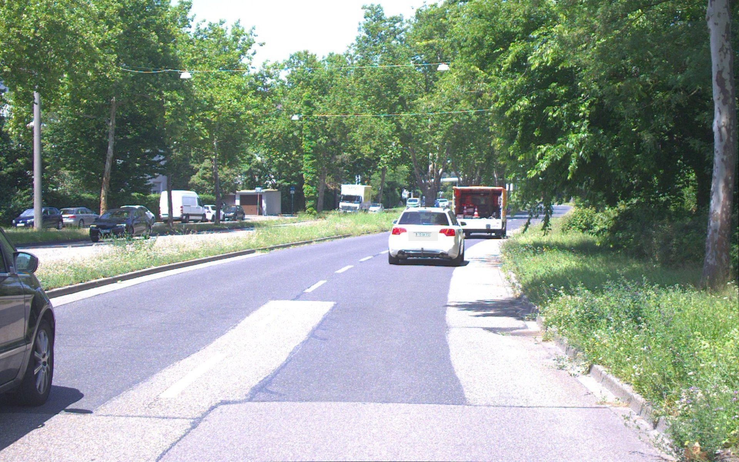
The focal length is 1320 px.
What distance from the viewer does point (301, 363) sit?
12.0m

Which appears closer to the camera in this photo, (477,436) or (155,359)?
(477,436)

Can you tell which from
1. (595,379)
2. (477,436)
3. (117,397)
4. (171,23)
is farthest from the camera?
(171,23)

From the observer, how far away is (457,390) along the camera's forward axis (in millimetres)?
10358

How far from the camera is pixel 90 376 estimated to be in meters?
10.8

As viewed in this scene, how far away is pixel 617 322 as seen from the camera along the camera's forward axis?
491 inches

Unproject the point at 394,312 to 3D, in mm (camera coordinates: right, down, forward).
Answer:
(359, 1117, 17186)

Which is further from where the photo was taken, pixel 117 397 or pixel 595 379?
pixel 595 379

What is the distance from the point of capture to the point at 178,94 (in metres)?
65.8

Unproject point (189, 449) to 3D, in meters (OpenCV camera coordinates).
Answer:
(-1.04, 1.30, 7.70)

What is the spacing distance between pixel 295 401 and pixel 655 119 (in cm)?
2084

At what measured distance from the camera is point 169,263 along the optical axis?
26827mm

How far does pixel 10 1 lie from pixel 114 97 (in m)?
21.0

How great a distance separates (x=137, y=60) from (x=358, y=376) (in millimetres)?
55834

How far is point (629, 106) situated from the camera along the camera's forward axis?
27884mm

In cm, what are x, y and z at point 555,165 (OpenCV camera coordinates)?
(485, -156, 3399)

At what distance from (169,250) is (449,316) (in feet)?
38.9

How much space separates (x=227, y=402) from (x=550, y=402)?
7.85ft

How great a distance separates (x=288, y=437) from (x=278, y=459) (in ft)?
1.99

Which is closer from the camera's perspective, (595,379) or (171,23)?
(595,379)

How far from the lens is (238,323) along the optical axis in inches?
615

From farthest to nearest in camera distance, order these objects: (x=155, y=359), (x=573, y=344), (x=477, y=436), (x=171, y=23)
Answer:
1. (x=171, y=23)
2. (x=573, y=344)
3. (x=155, y=359)
4. (x=477, y=436)

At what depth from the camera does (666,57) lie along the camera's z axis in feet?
92.8
